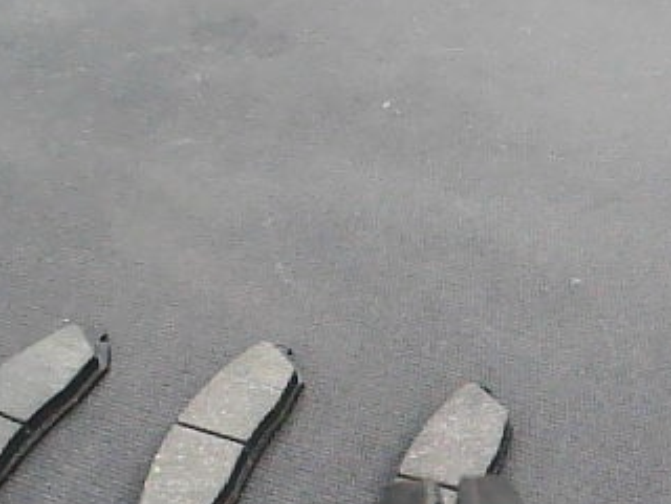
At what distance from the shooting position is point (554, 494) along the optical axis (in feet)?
1.31

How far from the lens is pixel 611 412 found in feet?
1.40

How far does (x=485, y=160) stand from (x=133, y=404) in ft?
0.77

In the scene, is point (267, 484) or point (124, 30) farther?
point (124, 30)

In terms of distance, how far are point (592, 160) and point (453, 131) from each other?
0.08 meters

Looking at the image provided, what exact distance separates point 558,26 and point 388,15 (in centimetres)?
11.2

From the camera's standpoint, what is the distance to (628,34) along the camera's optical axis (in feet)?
2.16

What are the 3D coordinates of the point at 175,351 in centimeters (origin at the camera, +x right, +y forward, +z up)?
(-7.2, 47.7, -4.5)

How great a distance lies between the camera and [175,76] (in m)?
0.65

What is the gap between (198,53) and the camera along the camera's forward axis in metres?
0.67

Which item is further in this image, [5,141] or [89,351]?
[5,141]

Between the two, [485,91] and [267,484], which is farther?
[485,91]

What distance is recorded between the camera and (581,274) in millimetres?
494

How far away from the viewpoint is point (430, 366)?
457 millimetres

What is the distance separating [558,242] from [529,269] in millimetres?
25

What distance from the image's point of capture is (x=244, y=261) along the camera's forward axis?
1.704 ft

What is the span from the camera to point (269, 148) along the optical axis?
0.59m

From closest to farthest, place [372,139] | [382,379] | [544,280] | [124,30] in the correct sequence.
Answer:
[382,379] < [544,280] < [372,139] < [124,30]

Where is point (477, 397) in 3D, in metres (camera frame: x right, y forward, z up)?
(0.058, 0.424, -0.060)

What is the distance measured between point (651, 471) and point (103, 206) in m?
0.31

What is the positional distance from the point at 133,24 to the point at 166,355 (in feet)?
1.00

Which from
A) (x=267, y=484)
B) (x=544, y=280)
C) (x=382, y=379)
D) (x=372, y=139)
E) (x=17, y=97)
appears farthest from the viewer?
(x=17, y=97)

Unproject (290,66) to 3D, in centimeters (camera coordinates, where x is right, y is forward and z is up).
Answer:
(-2.7, 65.4, 11.5)
